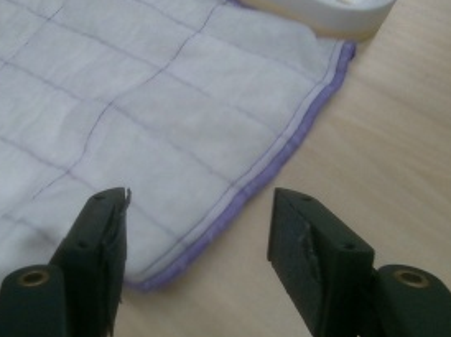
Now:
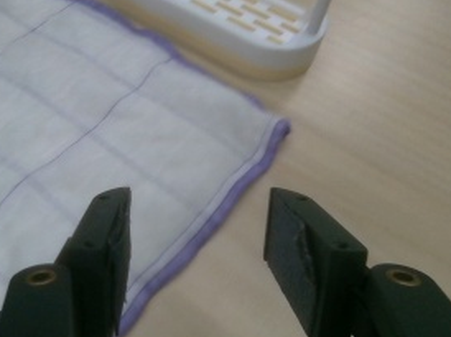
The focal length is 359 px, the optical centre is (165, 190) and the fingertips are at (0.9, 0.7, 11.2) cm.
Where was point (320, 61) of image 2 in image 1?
[390, 24]
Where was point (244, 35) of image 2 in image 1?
out of view
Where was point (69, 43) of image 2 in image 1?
out of view
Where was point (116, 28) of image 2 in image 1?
out of view
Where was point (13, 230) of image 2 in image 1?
[107, 155]
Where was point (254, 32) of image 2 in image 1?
out of view
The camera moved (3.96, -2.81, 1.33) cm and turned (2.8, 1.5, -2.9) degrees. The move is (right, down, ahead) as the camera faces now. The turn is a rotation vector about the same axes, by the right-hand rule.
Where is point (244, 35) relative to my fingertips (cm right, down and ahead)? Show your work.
Same point in image 1: out of view, so can't triangulate
Estimated depth ≈ 21.1 cm
Right of the camera = (x - centre x) * depth / focal length = (244 - 165) * 21.1 / 359 = 4.6 cm
Down from the camera = (y - centre y) * depth / focal length = (35 - 190) * 21.1 / 359 = -9.1 cm
Offset = (right, down, depth) - fingertips = (4.6, -9.1, 21.1) - (0.9, 0.7, 11.2) = (3.7, -9.8, 9.9) cm
If I closed now, would that point be between the fingertips? no
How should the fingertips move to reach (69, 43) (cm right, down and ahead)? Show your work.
Same point in image 1: out of view, so can't triangulate
Estimated depth ≈ 24.5 cm
Right of the camera = (x - centre x) * depth / focal length = (69 - 165) * 24.5 / 359 = -6.6 cm
Down from the camera = (y - centre y) * depth / focal length = (43 - 190) * 24.5 / 359 = -10.0 cm
Offset = (right, down, depth) - fingertips = (-6.6, -10.0, 24.5) - (0.9, 0.7, 11.2) = (-7.5, -10.7, 13.3) cm
If I closed now, would that point be between the fingertips? no
